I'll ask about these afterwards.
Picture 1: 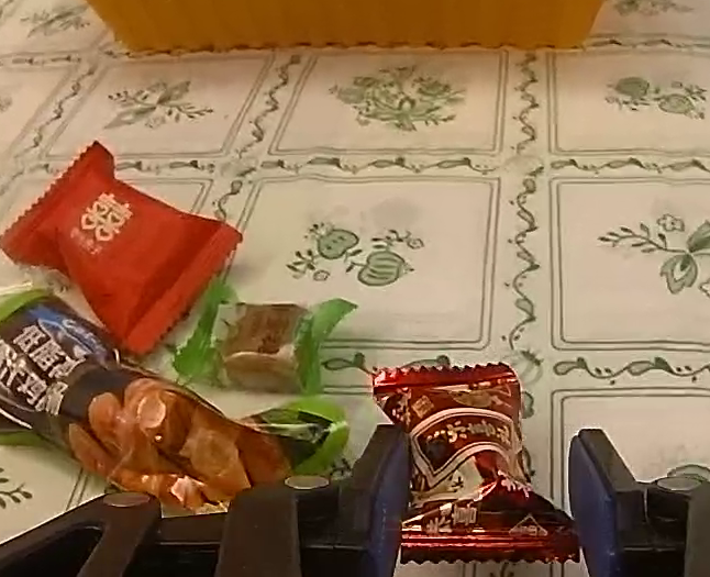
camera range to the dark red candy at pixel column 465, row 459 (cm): 13.5
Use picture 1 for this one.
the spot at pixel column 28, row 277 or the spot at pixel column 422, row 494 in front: spot at pixel column 422, row 494
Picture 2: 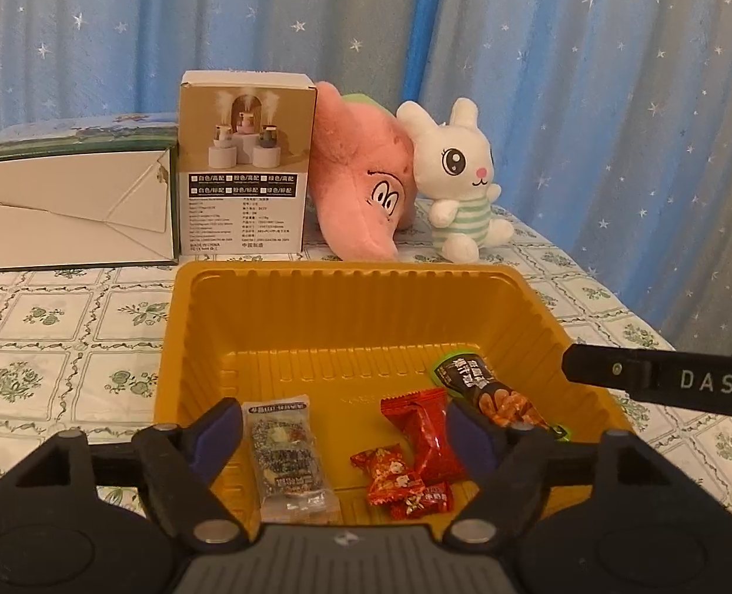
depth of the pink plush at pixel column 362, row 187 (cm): 46.5
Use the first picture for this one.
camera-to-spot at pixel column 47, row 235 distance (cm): 24.7
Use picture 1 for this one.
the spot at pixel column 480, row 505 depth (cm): 12.9
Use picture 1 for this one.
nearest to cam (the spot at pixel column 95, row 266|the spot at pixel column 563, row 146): spot at pixel column 95, row 266
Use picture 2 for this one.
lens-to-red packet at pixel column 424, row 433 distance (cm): 25.7
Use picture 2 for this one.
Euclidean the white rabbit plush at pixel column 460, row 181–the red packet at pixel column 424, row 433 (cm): 30.2
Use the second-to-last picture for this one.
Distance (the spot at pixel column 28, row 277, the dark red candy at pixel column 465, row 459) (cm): 18.8
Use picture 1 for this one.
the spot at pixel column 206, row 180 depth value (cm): 29.2
